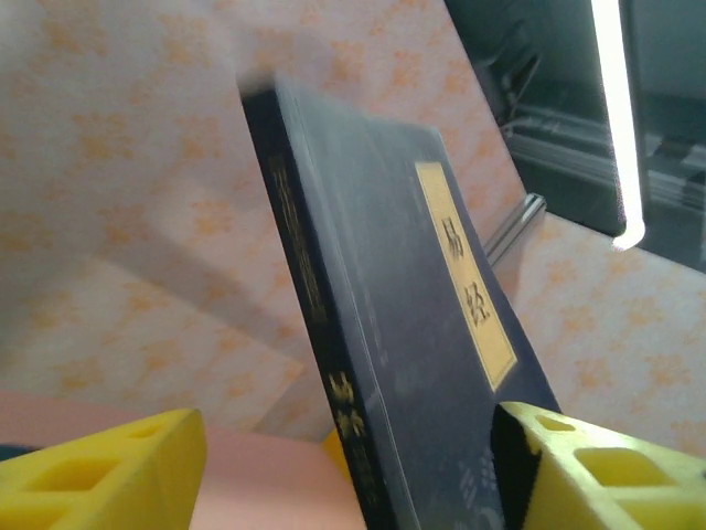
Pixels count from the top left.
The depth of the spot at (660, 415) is six hundred millimetres.
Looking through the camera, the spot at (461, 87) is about six hundred thirty-three millimetres away.
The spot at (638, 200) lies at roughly two thousand four hundred ten millimetres from the camera.
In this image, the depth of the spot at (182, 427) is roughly eighty-one millimetres.
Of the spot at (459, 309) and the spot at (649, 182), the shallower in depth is the spot at (459, 309).
